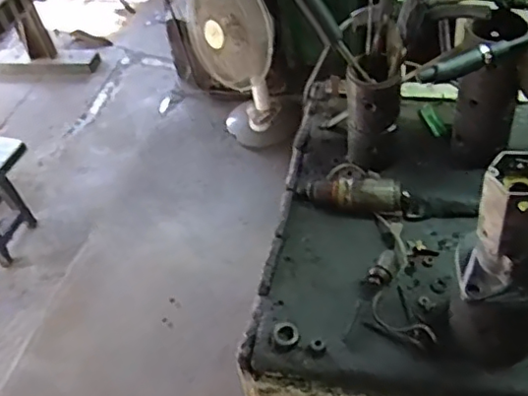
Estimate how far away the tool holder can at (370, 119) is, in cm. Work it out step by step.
Opposite edges: (373, 78), (373, 171)
Actual size ≈ 14.3 cm
Apparent size = 171 - 78 = 93 px
Focal length ≈ 600 px
Distance = focal length * actual size / apparent size = 600 * 14.3 / 93 = 92.3 cm
